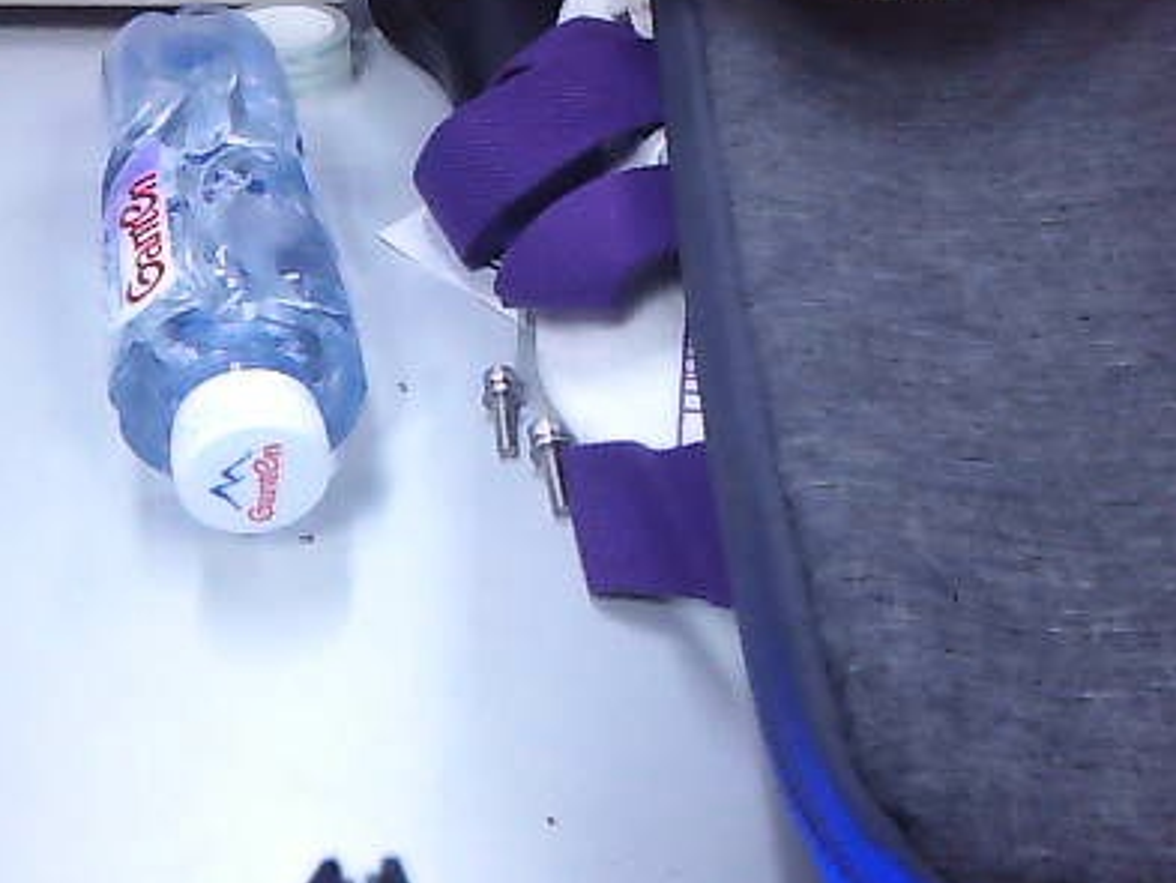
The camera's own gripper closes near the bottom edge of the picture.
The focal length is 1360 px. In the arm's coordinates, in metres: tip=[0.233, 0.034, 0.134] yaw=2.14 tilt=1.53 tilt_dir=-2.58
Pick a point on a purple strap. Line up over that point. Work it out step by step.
Purple strap: at (641, 501)
Where the gripper would land: below the picture
Error right in the picture ≈ 0.038 m
Error up in the picture ≈ 0.155 m
Picture right, in the arm's axes = (cos(yaw), sin(yaw)) = (cos(2.14), sin(2.14)) = (-0.539, 0.842)
Picture up, in the arm's axes = (-sin(yaw), cos(yaw)) = (-0.842, -0.539)
Move = error right * picture right + error up * picture up = 0.038 * (-0.539, 0.842) + 0.155 * (-0.842, -0.539) = (-0.151, -0.052) m
New position = tip + move = (0.233, 0.034) + (-0.151, -0.052) = (0.082, -0.018) m
Distance to move = sqrt((-0.151)^2 + (-0.052)^2) = 0.160 m
Lined up before the move (within 0.02 m)? 0.160 >= 0.02, so no
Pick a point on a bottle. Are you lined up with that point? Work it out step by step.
Bottle: at (237, 384)
Where the gripper would land: below the picture
Error right in the picture ≈ -0.043 m
Error up in the picture ≈ 0.156 m
Picture right, in the arm's axes = (cos(yaw), sin(yaw)) = (cos(2.14), sin(2.14)) = (-0.539, 0.842)
Picture up, in the arm's axes = (-sin(yaw), cos(yaw)) = (-0.842, -0.539)
Move = error right * picture right + error up * picture up = -0.043 * (-0.539, 0.842) + 0.156 * (-0.842, -0.539) = (-0.108, -0.120) m
New position = tip + move = (0.233, 0.034) + (-0.108, -0.120) = (0.125, -0.086) m
Distance to move = sqrt((-0.108)^2 + (-0.120)^2) = 0.161 m
Lined up (within 0.02 m)? 0.161 >= 0.02, so no
